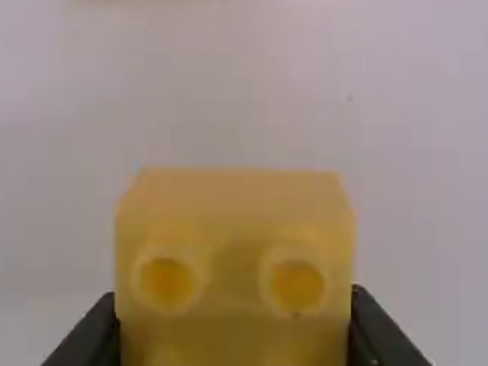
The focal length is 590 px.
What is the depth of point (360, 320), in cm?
7.9
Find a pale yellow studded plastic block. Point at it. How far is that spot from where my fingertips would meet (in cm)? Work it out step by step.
Where the fingertips would meet: pixel (234, 320), depth ~ 9.5 cm
Pale yellow studded plastic block: pixel (234, 267), depth ~ 7.7 cm
Ahead = object depth - fingertip depth = 7.7 - 9.5 = -1.8 cm
Right of the fingertips ~ 0.0 cm
Down from the fingertips ~ -1.3 cm
Distance = sqrt(ahead**2 + right**2 + down**2) = sqrt((-1.8)**2 + 0.0**2 + (-1.3)**2) = 2.2 cm
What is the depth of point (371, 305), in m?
0.084
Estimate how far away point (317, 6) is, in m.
0.142
